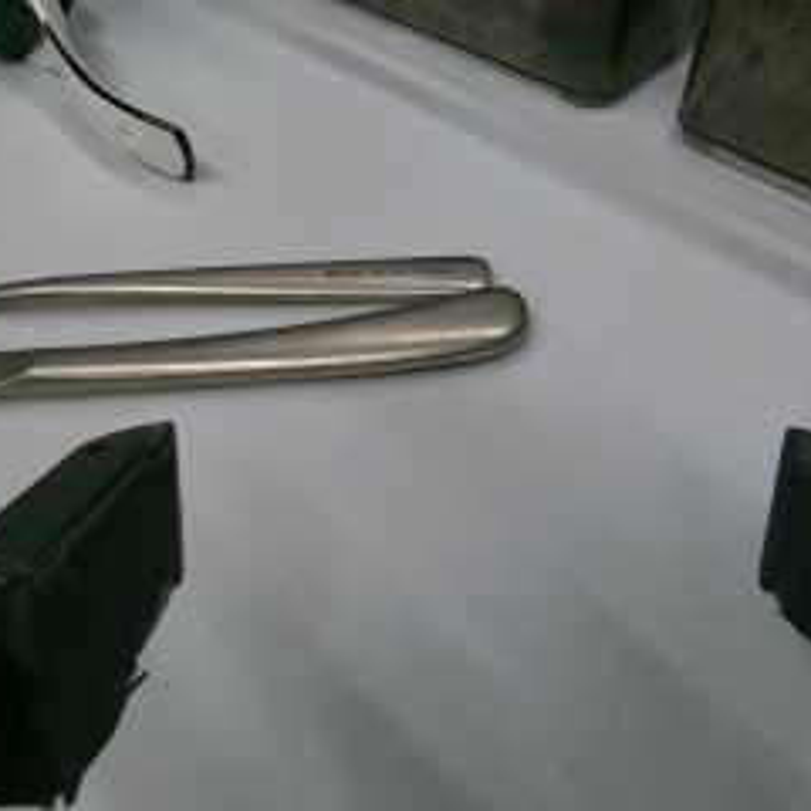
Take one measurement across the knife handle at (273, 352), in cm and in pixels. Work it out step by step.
True size: about 11.2 cm
Opposite edges: (4, 390), (526, 318)
Size in pixels = sqrt((526 - 4)^2 + (390 - 318)^2) = 527 px
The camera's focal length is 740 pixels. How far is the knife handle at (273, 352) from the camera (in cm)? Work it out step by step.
Depth = focal length * true size / size in pixels = 740 * 11.2 / 527 = 15.7 cm
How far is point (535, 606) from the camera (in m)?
0.122
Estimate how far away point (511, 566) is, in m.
0.127
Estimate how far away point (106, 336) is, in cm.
16.8
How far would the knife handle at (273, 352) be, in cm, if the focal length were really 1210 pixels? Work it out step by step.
Depth = focal length * true size / size in pixels = 1210 * 11.2 / 527 = 25.7 cm
